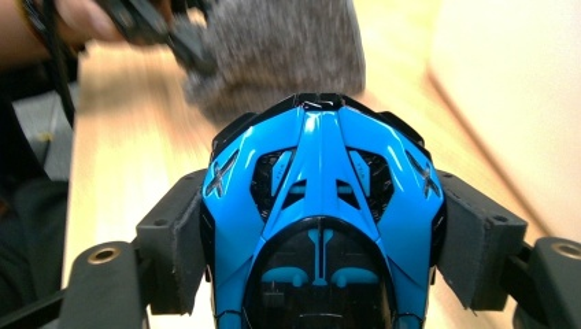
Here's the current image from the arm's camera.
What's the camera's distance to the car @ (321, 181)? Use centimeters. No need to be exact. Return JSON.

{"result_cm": 7}

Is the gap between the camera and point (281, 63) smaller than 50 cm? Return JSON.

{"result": true}

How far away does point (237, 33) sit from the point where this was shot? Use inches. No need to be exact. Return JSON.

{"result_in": 8}

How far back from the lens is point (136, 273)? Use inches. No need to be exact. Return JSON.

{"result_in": 2}

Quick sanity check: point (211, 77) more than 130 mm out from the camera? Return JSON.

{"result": true}

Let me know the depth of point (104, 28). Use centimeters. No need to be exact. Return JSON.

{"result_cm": 22}

